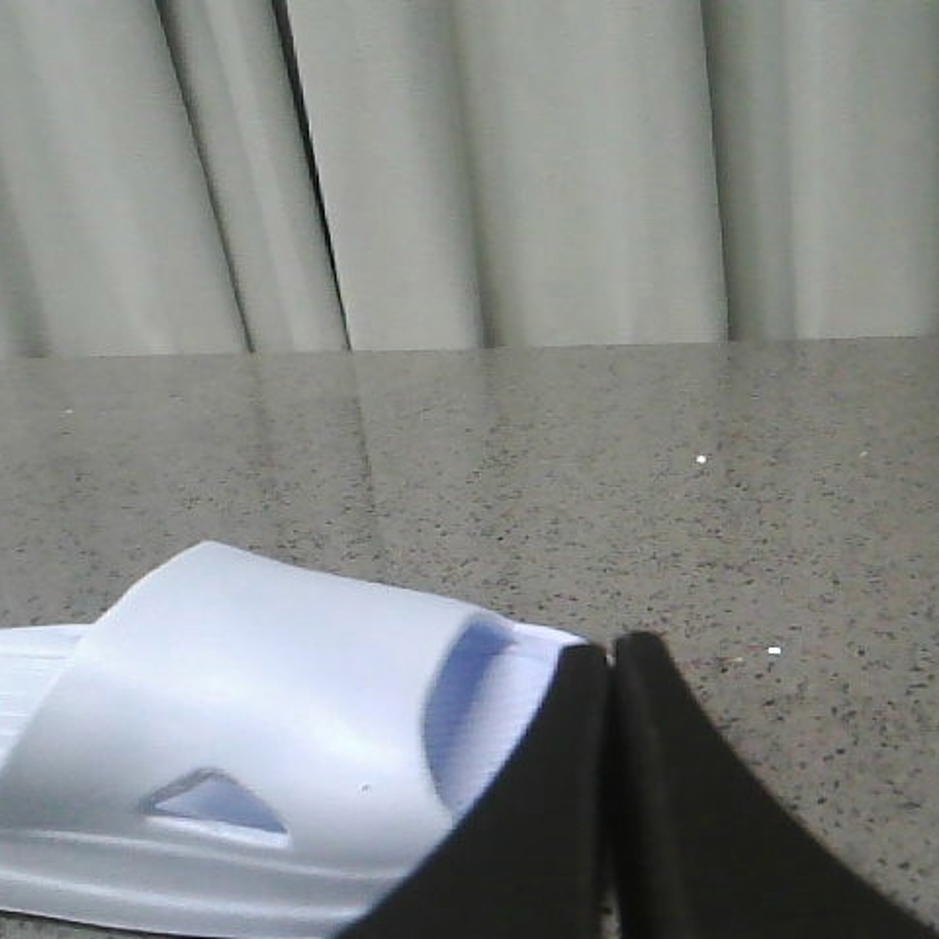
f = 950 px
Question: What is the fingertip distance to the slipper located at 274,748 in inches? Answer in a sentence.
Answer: The separation between the fingertips and the slipper located at 274,748 measures 4.6 inches.

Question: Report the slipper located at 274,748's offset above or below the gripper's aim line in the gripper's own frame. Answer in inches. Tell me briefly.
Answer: Shift 2.3 inches down.

